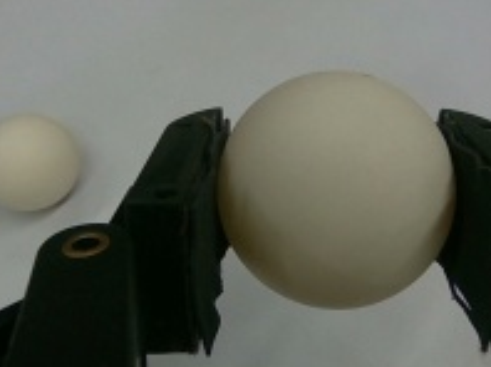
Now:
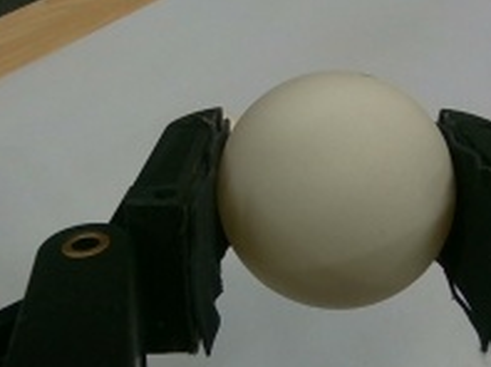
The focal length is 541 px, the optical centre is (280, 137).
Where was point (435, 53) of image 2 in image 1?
[321, 8]
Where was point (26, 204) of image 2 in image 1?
out of view
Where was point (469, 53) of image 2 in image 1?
[362, 5]
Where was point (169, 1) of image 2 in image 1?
out of view
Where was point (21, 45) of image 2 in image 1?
out of view
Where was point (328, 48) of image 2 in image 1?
[193, 13]
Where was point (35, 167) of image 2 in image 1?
out of view
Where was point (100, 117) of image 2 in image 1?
out of view
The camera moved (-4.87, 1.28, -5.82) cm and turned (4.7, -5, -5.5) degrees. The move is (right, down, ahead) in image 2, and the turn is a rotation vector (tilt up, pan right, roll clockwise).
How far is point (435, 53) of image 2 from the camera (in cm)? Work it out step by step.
In image 1: (321, 8)
Lens distortion: small
Corrected for the turn = (321, 8) rotated by (-4.7, 5, 5.5) degrees = (378, 60)
Disparity in x = 378 - 435 = -57 px
Pixels from centre = 378 - 280 = 98 px
Depth = (focal length · move right - pixels from centre · move ahead) / disparity = (541 · (-4.87) - 98 · (-5.82)) / (-57) = (-2634.67 - (-570.36)) / (-57) = -2064.31 / (-57) = 36.2 cm
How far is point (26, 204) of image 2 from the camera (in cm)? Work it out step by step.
In image 1: out of view, so can't triangulate
Estimated depth ≈ 29.0 cm
